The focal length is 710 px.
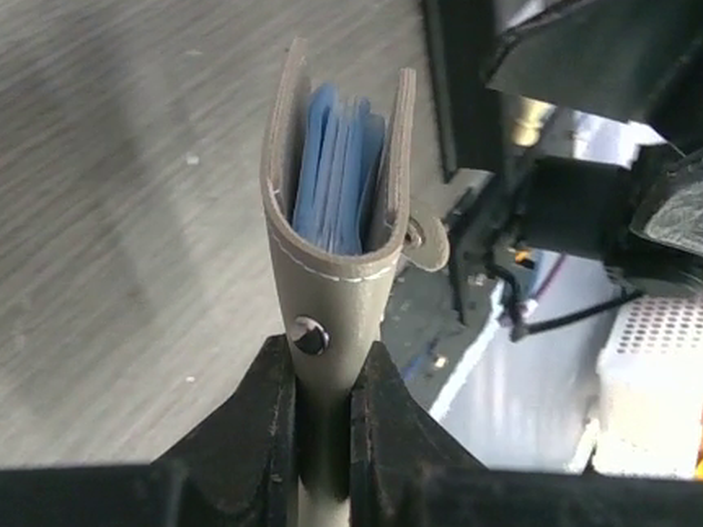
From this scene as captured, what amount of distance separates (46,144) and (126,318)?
0.062 m

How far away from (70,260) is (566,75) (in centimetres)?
14.5

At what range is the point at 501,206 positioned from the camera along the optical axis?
0.433 m

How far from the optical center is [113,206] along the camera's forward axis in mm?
205

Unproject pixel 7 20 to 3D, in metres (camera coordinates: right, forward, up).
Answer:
(-0.083, 0.166, 0.058)

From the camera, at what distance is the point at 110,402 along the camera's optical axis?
220 mm

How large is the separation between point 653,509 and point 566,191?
42.3cm

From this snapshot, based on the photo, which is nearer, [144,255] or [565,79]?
[565,79]

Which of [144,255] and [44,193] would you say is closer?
[44,193]

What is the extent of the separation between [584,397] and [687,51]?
671 mm

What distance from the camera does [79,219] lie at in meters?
0.196

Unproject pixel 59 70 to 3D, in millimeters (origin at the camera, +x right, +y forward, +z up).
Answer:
(-76, 180, 50)

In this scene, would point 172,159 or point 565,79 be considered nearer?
point 565,79

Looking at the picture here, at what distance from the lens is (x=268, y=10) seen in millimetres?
243

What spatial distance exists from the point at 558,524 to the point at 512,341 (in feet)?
1.682

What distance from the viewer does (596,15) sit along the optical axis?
17.9cm

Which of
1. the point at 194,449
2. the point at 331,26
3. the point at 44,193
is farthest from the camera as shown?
the point at 331,26

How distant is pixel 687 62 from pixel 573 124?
1.017ft

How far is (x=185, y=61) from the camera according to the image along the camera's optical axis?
8.50 inches

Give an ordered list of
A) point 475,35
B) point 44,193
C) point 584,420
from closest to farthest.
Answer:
1. point 44,193
2. point 475,35
3. point 584,420

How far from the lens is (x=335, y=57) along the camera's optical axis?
280 mm

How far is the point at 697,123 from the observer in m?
0.212

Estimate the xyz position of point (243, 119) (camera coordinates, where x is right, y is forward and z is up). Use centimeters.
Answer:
(-3.7, 24.4, 5.0)
